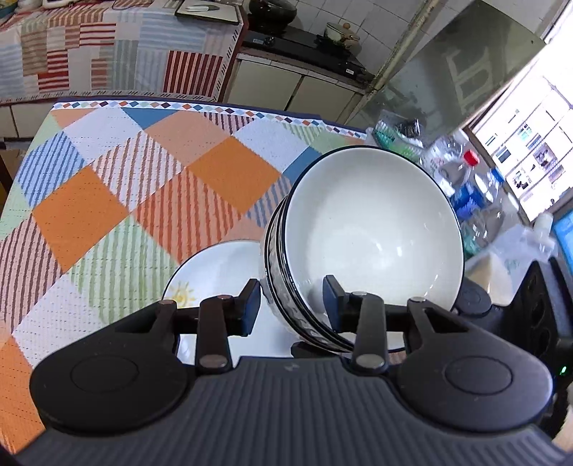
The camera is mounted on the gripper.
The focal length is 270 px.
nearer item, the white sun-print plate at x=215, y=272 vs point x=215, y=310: point x=215, y=310
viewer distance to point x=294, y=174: 0.482 meters
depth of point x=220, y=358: 0.061 meters
